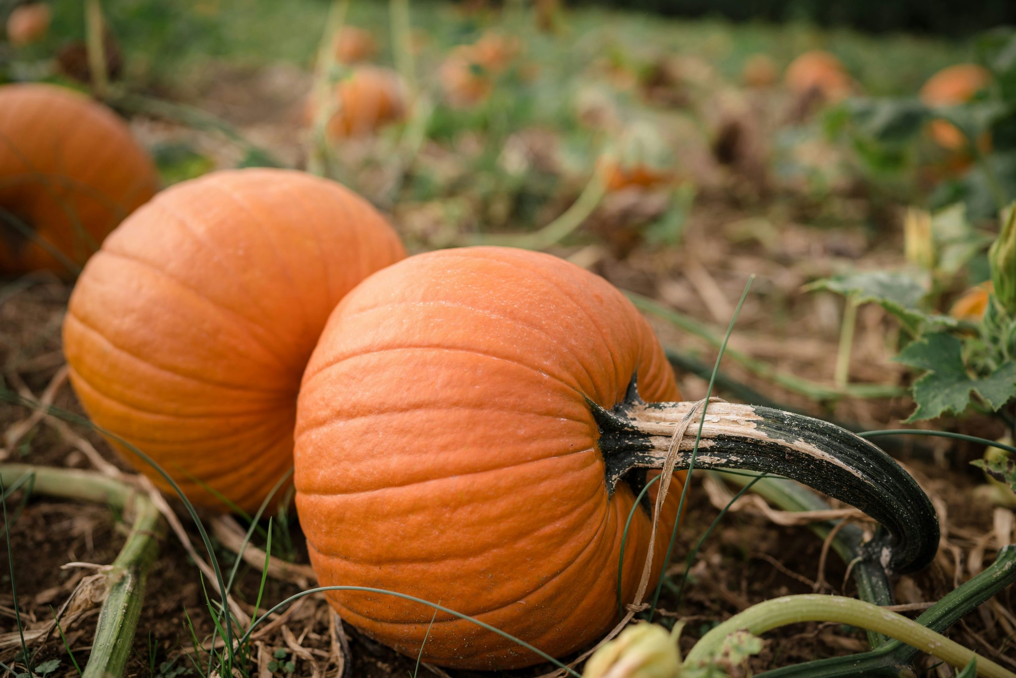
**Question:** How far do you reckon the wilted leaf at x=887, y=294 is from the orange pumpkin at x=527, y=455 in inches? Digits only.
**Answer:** 13.3

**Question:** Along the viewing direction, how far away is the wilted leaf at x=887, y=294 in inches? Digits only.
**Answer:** 24.8

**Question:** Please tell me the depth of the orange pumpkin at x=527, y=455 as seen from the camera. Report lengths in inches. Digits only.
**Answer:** 17.6

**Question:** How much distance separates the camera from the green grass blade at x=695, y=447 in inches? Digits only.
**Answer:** 17.8

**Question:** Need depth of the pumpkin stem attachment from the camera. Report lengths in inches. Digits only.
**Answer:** 17.9

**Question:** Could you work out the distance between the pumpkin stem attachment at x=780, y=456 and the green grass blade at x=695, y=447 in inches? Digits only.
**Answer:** 1.8

